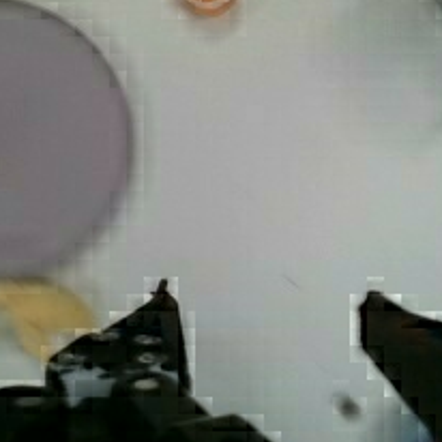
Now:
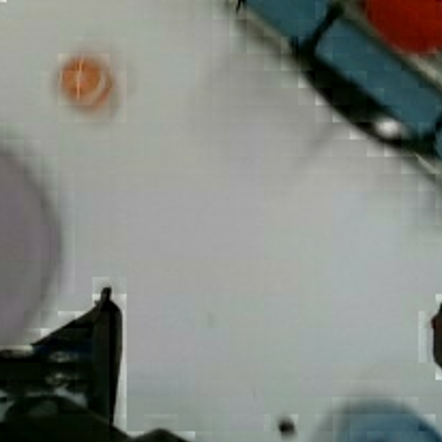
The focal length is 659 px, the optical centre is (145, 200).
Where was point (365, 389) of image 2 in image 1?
out of view
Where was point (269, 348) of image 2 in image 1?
hidden
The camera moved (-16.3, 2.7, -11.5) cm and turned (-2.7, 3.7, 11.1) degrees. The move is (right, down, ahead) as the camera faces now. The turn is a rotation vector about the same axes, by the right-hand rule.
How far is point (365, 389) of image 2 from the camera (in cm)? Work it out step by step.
In image 1: out of view, so can't triangulate
Estimated depth ~ 56.7 cm
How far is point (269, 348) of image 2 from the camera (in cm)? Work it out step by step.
In image 1: hidden, so can't triangulate
Estimated depth ~ 56.5 cm
